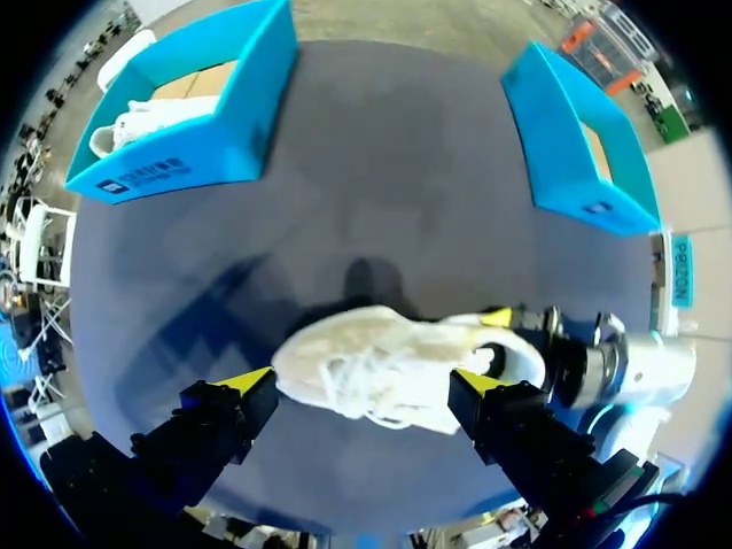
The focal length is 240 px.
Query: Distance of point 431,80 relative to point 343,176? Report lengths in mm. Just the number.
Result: 254
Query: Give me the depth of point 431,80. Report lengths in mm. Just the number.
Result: 309
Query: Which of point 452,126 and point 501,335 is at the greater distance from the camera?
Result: point 452,126
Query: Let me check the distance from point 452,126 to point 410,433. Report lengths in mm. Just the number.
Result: 454
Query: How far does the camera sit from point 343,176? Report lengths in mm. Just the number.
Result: 290
